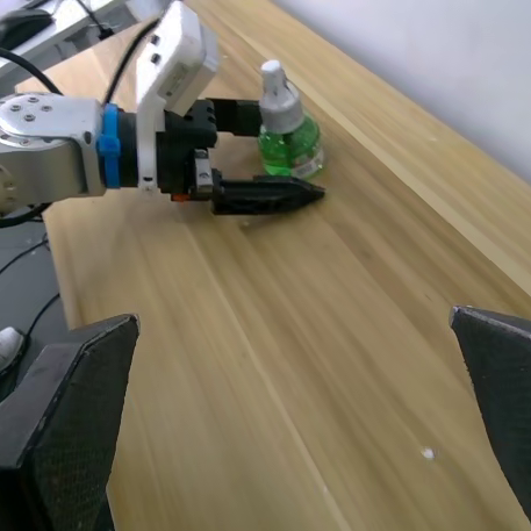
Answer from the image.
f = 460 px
What should the robot do to move the bottle @ (289, 145) to where the white cap @ (282, 110) is? Give the distances along the camera's left/right, up/down and forward/back.
0.6 cm left, then 1.9 cm up, then 1.5 cm back
Is the white cap @ (282, 110) more than 1 cm in width?
(A) No
(B) Yes
(B) Yes
